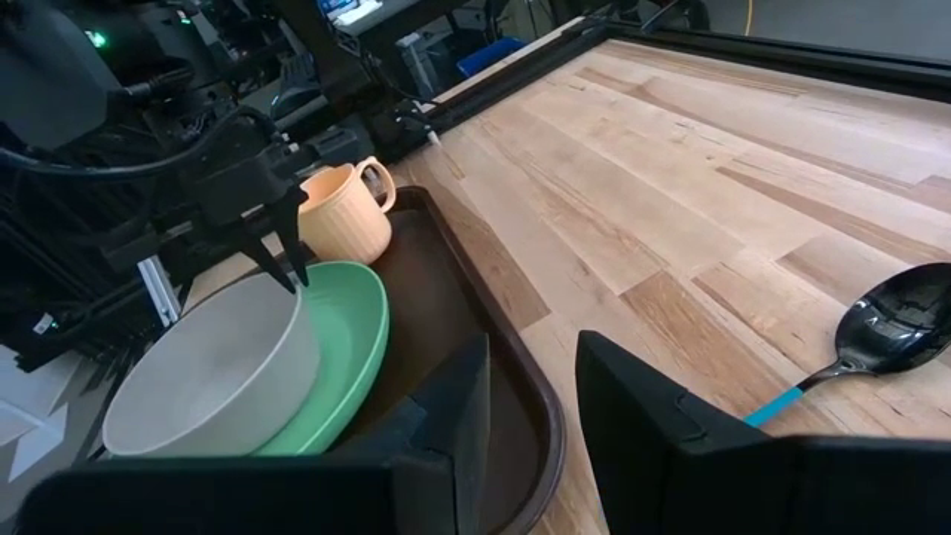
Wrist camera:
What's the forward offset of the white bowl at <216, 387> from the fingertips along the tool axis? 26.6 cm.
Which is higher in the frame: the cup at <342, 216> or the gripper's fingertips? The cup at <342, 216>.
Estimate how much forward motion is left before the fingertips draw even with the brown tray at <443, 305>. 27.9 cm.
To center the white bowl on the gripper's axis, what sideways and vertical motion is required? Left: 25.0 cm, down: 19.3 cm.
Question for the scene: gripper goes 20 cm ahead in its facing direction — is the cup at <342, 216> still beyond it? Yes.
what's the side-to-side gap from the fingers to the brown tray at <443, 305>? Left: 4.5 cm.
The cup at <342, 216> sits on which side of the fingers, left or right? Left.
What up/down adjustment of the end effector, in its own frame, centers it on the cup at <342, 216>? Down: 6.1 cm.
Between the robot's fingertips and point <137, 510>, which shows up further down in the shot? Point <137, 510>.
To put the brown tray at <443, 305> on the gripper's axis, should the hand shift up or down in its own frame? Down.
